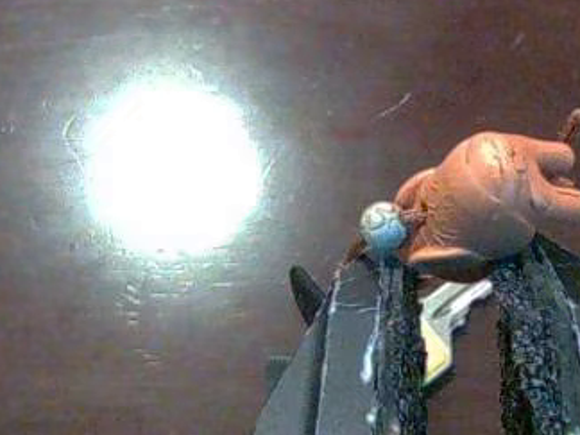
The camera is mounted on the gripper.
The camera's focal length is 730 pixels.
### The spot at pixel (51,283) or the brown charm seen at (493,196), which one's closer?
brown charm seen at (493,196)

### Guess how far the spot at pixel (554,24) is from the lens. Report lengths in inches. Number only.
7.0

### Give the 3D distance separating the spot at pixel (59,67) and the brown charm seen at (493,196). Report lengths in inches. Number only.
4.8

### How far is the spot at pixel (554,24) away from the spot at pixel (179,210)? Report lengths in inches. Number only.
4.1

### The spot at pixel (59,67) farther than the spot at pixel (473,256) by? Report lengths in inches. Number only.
3.2

